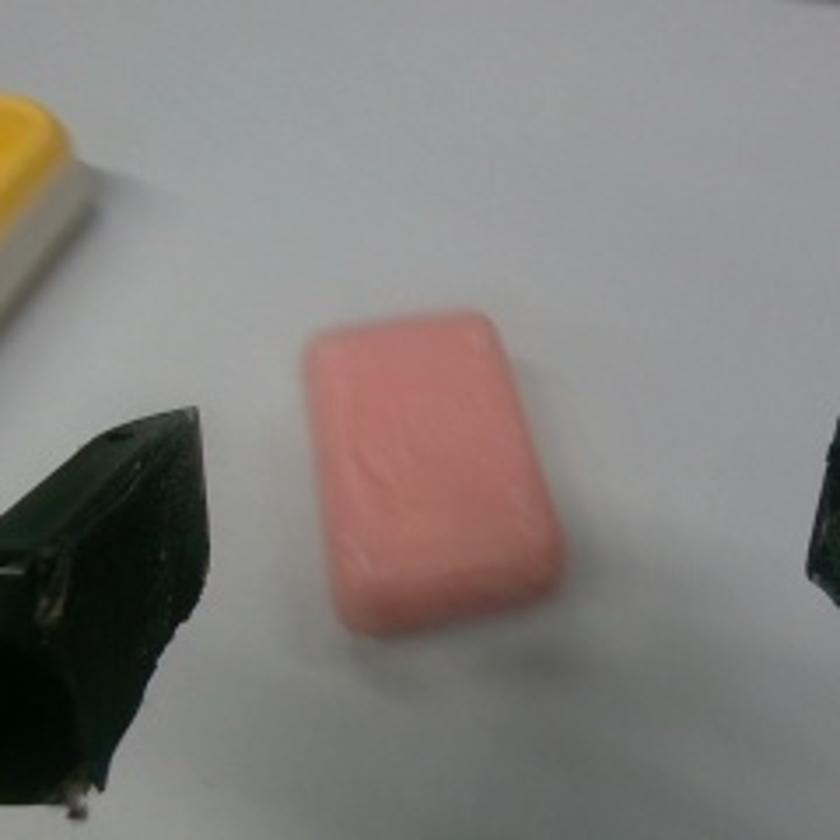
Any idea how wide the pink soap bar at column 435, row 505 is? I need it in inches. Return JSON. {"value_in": 2.0}
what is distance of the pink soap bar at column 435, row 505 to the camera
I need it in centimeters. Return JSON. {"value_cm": 16.8}
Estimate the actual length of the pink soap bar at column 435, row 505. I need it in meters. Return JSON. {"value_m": 0.076}
